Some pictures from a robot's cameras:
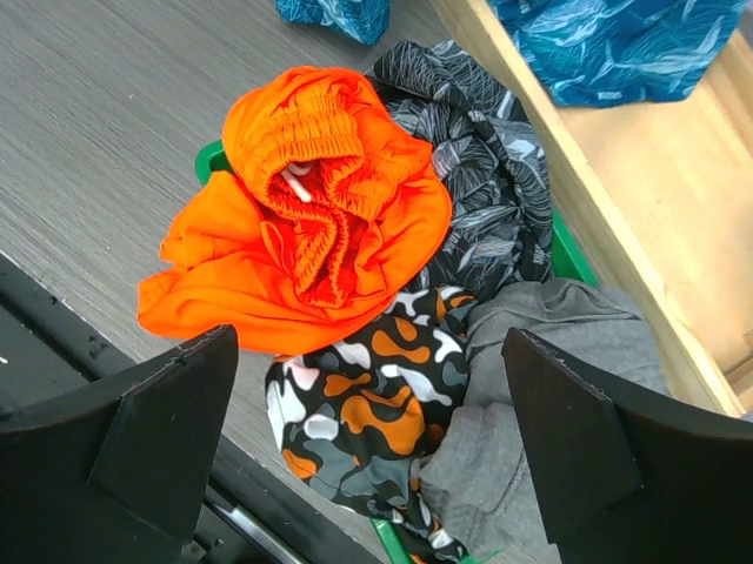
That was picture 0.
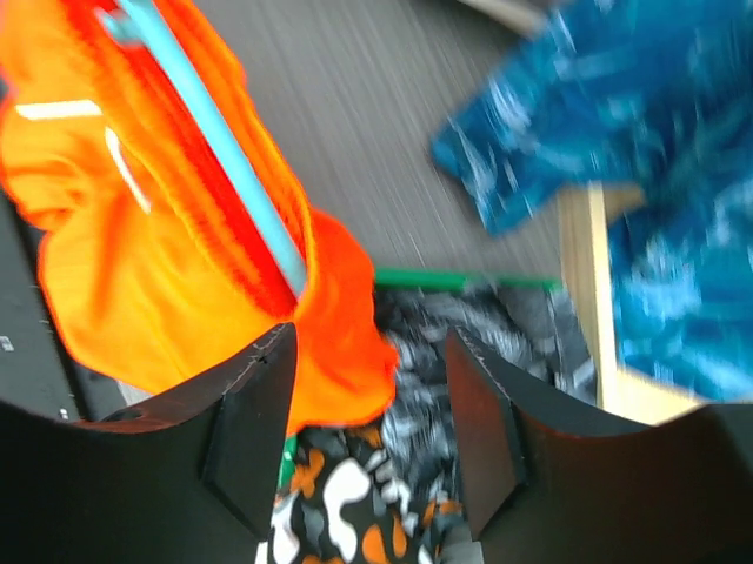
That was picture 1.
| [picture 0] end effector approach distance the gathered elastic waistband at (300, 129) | 6.1 inches |
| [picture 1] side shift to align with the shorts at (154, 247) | left: 6.8 inches |
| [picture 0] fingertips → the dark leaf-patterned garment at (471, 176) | 8.9 inches |
